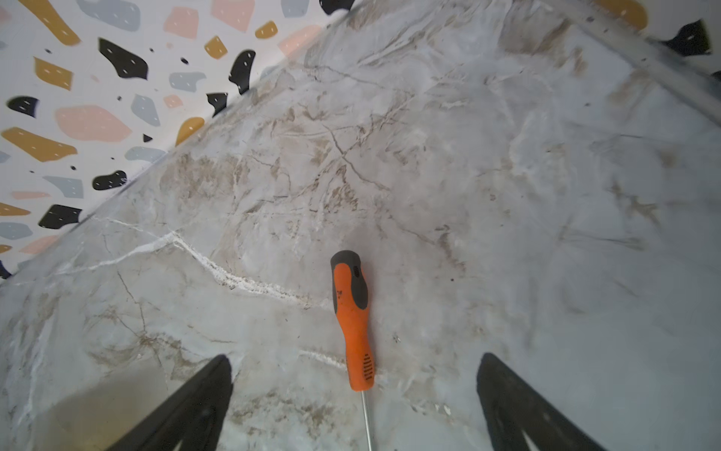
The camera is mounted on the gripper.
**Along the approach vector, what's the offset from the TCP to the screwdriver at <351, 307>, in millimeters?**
65 mm.

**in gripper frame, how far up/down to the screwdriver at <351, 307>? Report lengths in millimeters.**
Down by 33 mm.

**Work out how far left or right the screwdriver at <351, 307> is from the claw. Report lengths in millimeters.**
Left by 4 mm.

